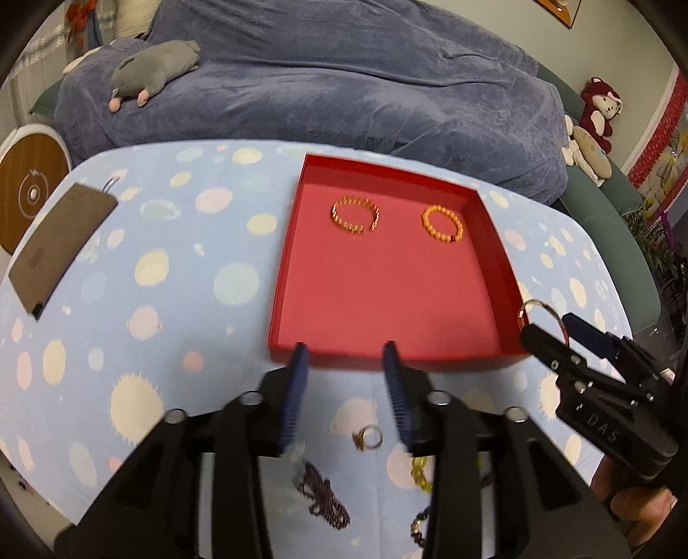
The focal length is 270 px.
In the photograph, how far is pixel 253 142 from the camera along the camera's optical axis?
1.237 ft

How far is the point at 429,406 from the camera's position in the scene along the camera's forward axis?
0.243ft

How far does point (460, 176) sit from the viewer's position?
44.2 centimetres

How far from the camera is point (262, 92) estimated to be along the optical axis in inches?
25.40

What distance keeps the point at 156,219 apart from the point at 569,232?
2.613 ft

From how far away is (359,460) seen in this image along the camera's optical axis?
0.574 ft

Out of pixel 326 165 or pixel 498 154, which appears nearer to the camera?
pixel 326 165

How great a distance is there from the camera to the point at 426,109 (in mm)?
762

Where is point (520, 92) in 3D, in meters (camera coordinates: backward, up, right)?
(-0.840, 0.923, 0.868)

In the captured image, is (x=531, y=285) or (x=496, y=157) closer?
(x=531, y=285)

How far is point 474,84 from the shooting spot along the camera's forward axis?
2.844 feet

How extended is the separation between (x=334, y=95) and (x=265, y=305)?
748 millimetres

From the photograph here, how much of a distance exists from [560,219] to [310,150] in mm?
597

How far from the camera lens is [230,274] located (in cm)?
24.4

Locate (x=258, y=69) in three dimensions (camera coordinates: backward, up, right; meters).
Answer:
(-0.784, 0.855, -0.352)

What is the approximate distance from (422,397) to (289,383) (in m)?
0.05

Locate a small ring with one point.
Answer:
(369,437)

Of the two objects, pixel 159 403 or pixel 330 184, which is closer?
pixel 159 403
